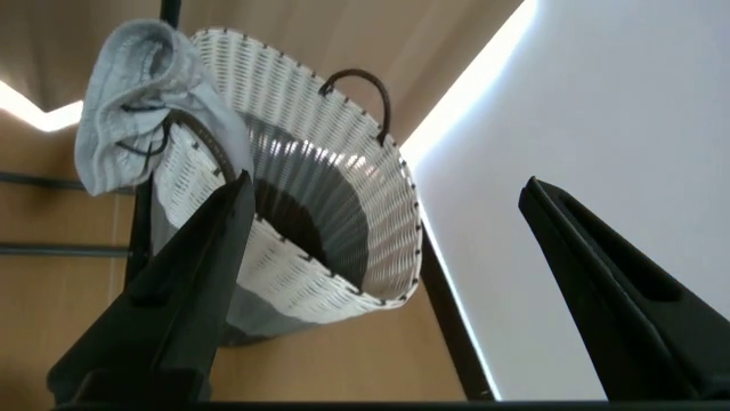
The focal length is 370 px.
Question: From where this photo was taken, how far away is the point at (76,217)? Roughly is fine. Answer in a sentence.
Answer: The depth at the point at (76,217) is 726 mm.

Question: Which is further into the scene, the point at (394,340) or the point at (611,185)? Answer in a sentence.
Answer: Measured from the camera, the farther of the point at (394,340) and the point at (611,185) is the point at (394,340).

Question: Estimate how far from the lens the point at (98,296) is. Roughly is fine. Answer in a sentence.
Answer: The point at (98,296) lies at roughly 680 mm from the camera.

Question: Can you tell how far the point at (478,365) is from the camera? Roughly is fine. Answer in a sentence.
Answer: The distance between the lens and the point at (478,365) is 983 mm.

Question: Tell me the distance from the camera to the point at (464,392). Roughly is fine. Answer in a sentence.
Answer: The point at (464,392) has a depth from the camera of 1017 mm.

